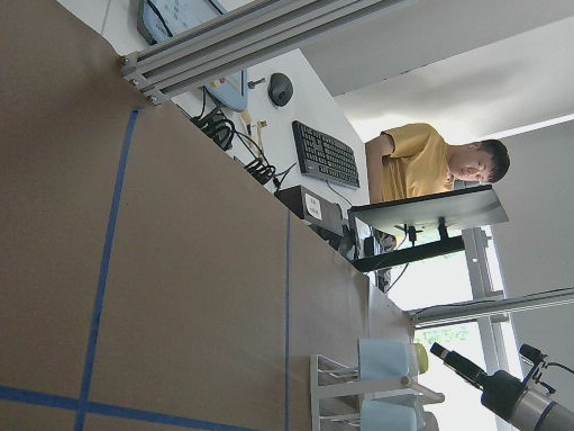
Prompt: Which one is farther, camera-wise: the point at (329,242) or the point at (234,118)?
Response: The point at (329,242)

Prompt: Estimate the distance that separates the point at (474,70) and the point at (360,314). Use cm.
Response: 167.0 centimeters

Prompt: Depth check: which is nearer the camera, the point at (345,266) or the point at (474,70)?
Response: The point at (345,266)

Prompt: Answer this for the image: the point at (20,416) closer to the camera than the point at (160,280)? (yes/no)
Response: Yes

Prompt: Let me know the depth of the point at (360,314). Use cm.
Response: 120.3 centimeters

